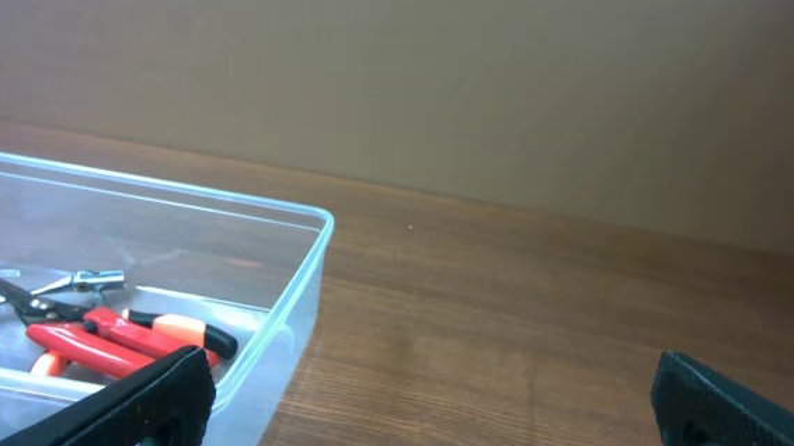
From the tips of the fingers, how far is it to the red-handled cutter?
The red-handled cutter is 29.2 cm away.
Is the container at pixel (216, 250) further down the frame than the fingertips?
No.
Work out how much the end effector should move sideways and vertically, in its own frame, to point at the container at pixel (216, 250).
The in-plane displacement from the gripper axis to the container at pixel (216, 250) amounts to 17.4 cm to the left and 11.3 cm down.
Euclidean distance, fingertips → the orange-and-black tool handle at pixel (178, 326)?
I estimate 29.2 cm.
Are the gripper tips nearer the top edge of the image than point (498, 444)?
Yes.
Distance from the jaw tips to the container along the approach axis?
24.2 cm in the pointing direction.
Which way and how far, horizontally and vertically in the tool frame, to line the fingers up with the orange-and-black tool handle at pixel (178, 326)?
The gripper should go 18.1 cm to the left and 14.0 cm down.
